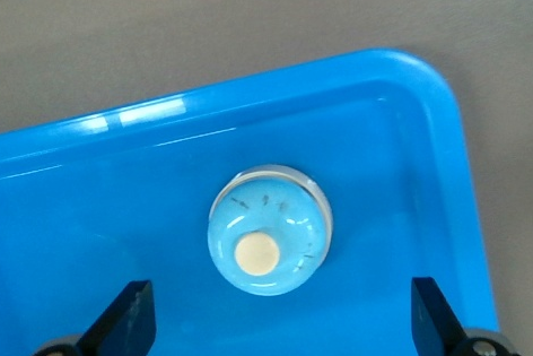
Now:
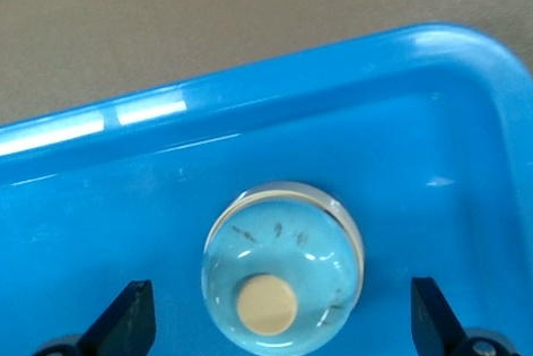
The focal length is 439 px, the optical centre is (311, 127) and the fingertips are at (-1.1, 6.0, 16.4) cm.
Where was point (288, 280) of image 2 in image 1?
[273, 236]
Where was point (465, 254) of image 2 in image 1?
[406, 218]
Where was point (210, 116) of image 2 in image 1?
[212, 116]
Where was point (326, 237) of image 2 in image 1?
[302, 206]
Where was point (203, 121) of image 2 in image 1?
[207, 119]
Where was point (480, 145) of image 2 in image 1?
[415, 136]
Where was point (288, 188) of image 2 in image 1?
[273, 169]
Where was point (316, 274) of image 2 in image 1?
[294, 232]
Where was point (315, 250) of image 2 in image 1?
[293, 215]
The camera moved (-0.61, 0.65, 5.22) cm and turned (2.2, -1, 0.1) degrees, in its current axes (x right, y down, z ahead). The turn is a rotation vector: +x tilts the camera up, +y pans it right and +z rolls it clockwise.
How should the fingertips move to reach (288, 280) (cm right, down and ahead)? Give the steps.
Match in image 1: (273, 236)
Lens distortion: small
Without the rotation = (273, 236) rotated by (-2.2, 1, -0.1) degrees = (281, 254)
Disparity in y = 254 - 280 = -26 px
Pixels from centre = 254 - 127 = 127 px
Depth = (focal length × move down - pixels from centre × move ahead) / disparity = (439 × 0.65 - 127 × 5.22) / (-26) = (285.35 - 662.94) / (-26) = -377.59 / (-26) = 14.5 cm
Right of the camera = (x - centre x) × depth / focal length = (288 - 311) × 14.5 / 439 = -0.8 cm
Down from the camera = (y - centre y) × depth / focal length = (280 - 127) × 14.5 / 439 = 5.1 cm
From the fingertips = (right, down, depth) - fingertips = (-0.8, 5.1, 14.5) - (-1.1, 6.0, 16.4) = (0.3, -0.9, -1.9) cm
Between the fingers? maybe
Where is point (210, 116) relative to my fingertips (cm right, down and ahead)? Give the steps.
Match in image 1: (212, 116)
Lens distortion: small
Without the rotation = (212, 116) rotated by (-2.2, 1, -0.1) degrees = (220, 133)
Disparity in y = 133 - 116 = 17 px
Pixels from centre = 133 - 127 = 6 px
Depth = (focal length × move down - pixels from centre × move ahead) / disparity = (439 × 0.65 - 6 × 5.22) / 17 = (285.35 - 31.32) / 17 = 254.03 / 17 = 14.9 cm
Right of the camera = (x - centre x) × depth / focal length = (210 - 311) × 14.9 / 439 = -3.4 cm
Down from the camera = (y - centre y) × depth / focal length = (116 - 127) × 14.9 / 439 = -0.4 cm
From the fingertips = (right, down, depth) - fingertips = (-3.4, -0.4, 14.9) - (-1.1, 6.0, 16.4) = (-2.3, -6.4, -1.5) cm
Between the fingers? no
